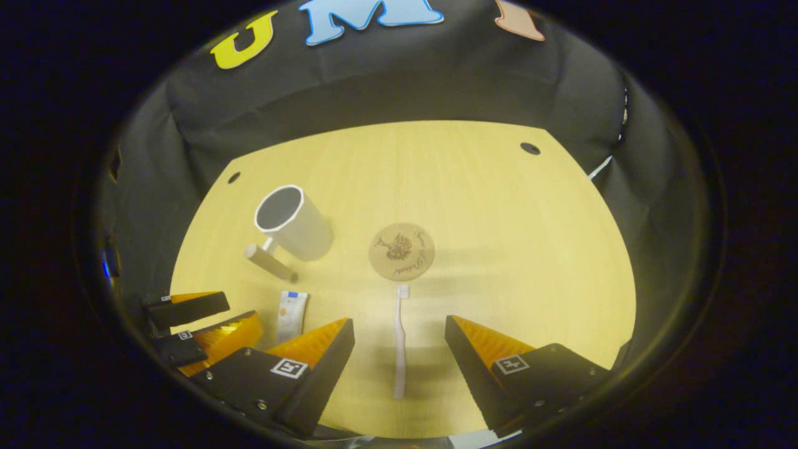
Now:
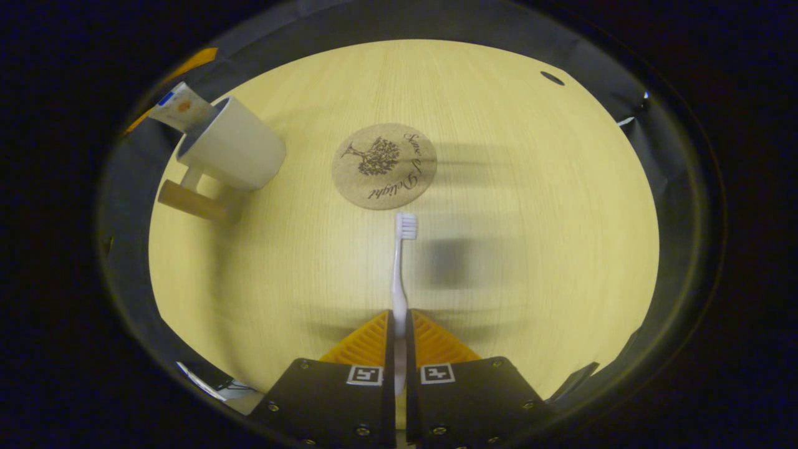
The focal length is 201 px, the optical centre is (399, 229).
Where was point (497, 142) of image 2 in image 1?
[475, 232]
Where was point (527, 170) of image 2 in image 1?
[495, 249]
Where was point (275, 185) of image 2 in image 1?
[326, 259]
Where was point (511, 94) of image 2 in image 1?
[490, 186]
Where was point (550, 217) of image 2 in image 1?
[511, 279]
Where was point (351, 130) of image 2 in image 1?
[379, 225]
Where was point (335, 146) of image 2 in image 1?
[369, 237]
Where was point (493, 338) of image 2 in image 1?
hidden
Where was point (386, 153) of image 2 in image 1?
[403, 245]
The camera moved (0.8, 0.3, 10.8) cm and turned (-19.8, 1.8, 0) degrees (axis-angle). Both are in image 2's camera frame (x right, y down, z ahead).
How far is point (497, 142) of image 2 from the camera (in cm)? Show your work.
In image 1: (475, 232)
Lens distortion: too large to triangulate
Depth ≈ 15.8 cm
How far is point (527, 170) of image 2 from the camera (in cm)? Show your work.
In image 1: (495, 249)
Lens distortion: too large to triangulate
Depth ≈ 15.1 cm
